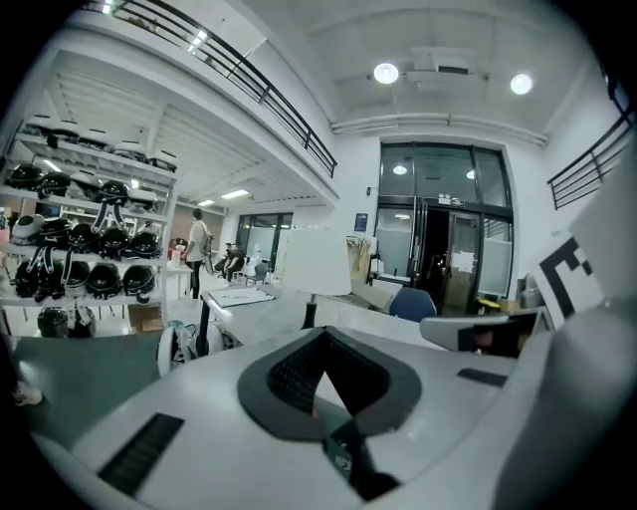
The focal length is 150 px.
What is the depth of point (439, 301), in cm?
282.3
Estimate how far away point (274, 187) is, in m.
3.792
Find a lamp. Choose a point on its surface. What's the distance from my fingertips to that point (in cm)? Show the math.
Where the fingertips would meet: at (332, 322), depth ≈ 11.0 cm
Lamp: at (317, 263), depth ≈ 39.4 cm
Ahead = object depth − fingertip depth = 39.4 − 11.0 = 28.4 cm
Right of the fingertips ≈ -2.1 cm
Down from the fingertips ≈ -2.7 cm
Straight-line distance = √(ahead² + right² + down²) = √(28.4² + (-2.1)² + (-2.7)²) = 28.6 cm
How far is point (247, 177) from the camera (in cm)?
291.5
